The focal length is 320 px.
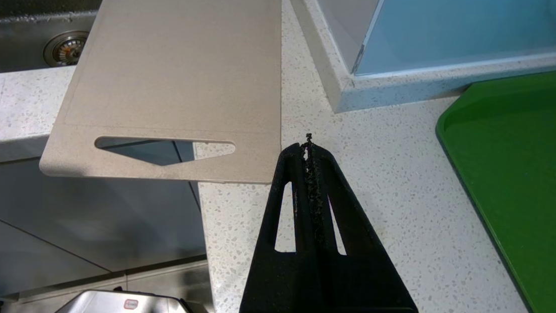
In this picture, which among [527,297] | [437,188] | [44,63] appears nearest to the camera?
[527,297]

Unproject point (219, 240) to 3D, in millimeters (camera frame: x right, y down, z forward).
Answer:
(-59, 84, 319)

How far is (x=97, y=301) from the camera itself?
2.406 feet

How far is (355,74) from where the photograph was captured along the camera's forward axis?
38.6 cm

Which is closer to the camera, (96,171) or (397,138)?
(96,171)

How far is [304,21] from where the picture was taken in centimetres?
46.1

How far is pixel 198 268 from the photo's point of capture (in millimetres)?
1069

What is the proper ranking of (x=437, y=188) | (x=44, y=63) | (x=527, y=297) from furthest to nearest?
(x=44, y=63), (x=437, y=188), (x=527, y=297)

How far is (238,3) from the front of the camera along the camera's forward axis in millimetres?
483

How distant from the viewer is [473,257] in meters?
0.340

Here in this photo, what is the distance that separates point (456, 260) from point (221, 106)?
31.5 centimetres

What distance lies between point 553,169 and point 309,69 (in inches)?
13.34

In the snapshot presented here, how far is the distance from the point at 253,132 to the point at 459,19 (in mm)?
254

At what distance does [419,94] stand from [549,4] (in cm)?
15.9

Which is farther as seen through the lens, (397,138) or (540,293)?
(397,138)

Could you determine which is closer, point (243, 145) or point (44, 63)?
point (243, 145)

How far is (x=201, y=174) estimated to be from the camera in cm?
35.0

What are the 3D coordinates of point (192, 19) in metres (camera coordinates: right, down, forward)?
(-0.121, -0.192, 0.457)

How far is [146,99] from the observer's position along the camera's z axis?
38.8cm

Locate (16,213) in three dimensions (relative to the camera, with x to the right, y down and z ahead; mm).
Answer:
(-423, 93, 507)

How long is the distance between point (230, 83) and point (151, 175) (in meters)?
0.154

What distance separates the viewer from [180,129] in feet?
1.230

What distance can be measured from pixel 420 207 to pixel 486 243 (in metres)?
0.078
